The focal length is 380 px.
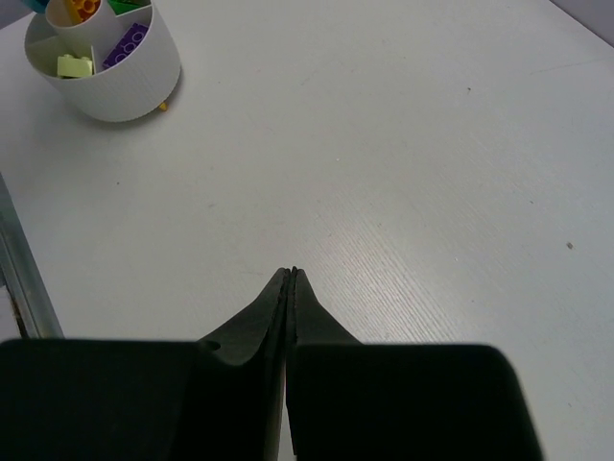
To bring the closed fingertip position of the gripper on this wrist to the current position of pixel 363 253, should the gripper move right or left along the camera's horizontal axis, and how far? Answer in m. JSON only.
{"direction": "right", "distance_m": 0.064}

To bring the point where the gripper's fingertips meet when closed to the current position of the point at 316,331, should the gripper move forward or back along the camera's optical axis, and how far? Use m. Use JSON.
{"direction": "back", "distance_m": 0.063}

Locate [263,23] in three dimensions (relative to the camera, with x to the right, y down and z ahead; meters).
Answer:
(-0.060, -0.291, 0.510)

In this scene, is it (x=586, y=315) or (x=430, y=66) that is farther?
(x=430, y=66)

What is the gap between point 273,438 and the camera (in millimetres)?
75

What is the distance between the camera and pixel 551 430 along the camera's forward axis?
32.0cm

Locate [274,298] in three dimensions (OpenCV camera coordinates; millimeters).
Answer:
(-10, 18, 112)

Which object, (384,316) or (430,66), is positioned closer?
(384,316)

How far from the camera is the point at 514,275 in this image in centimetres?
36.6

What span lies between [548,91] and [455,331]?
0.300 m

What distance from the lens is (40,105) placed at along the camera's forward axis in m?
0.505

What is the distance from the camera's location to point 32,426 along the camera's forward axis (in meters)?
0.030

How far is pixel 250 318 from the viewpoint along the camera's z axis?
0.095 meters

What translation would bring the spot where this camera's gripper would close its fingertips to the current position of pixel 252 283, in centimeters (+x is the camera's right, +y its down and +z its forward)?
(-5.0, 3.3, 24.2)

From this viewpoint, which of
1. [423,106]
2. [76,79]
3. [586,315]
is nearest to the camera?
[586,315]

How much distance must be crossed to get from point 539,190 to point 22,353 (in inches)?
17.77

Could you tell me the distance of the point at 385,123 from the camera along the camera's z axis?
0.437 m

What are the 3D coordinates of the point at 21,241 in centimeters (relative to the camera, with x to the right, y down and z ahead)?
(-33.9, 0.6, 44.1)

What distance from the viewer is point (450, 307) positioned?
0.362 m

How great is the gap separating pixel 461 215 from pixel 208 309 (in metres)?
0.280

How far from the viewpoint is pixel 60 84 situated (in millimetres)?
396

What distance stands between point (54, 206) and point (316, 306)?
0.466 m

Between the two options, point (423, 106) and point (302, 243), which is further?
point (423, 106)

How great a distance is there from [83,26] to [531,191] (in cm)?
49.2

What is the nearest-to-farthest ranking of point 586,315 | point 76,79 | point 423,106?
1. point 586,315
2. point 76,79
3. point 423,106

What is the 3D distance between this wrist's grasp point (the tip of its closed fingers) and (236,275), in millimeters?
257

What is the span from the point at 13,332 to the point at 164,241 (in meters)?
0.183
